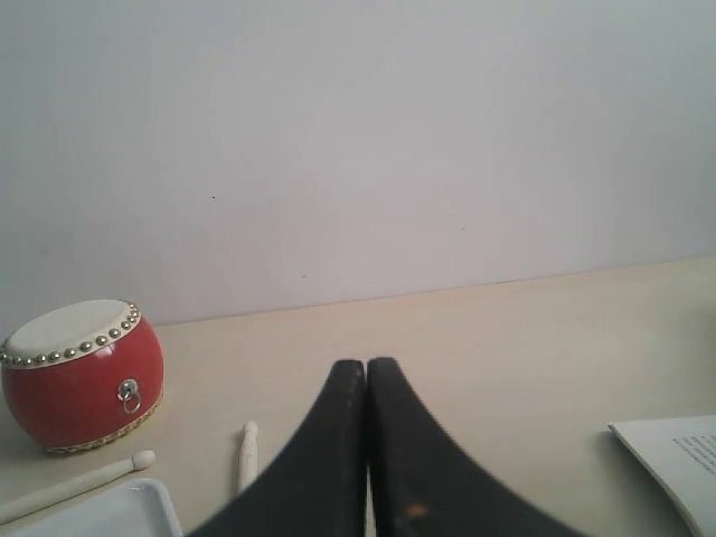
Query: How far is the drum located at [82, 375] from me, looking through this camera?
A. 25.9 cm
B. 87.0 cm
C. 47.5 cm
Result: C
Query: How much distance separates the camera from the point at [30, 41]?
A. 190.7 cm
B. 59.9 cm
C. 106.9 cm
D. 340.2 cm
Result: B
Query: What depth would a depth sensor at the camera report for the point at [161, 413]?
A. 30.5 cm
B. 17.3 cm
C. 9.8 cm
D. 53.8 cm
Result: D
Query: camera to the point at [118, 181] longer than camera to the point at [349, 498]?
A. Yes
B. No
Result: A
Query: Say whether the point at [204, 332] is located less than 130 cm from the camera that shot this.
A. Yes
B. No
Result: A
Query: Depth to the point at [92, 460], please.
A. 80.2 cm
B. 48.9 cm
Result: B
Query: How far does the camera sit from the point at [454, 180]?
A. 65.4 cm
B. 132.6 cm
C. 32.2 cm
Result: A
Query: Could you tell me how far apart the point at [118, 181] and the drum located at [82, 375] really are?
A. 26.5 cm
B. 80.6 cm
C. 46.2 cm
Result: A
